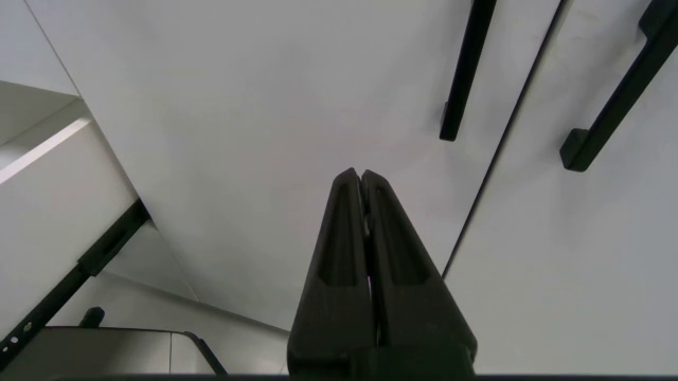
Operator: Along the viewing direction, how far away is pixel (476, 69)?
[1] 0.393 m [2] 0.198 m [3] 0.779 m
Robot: 2
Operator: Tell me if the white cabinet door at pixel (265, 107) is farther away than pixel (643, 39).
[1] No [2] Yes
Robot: 2
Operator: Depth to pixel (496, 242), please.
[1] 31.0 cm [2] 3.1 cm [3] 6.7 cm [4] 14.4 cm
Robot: 1
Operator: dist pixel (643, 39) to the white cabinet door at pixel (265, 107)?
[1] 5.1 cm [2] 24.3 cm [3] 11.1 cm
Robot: 2
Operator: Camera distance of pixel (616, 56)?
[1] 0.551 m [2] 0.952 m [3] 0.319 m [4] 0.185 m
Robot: 4
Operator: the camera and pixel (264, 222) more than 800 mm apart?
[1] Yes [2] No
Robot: 2
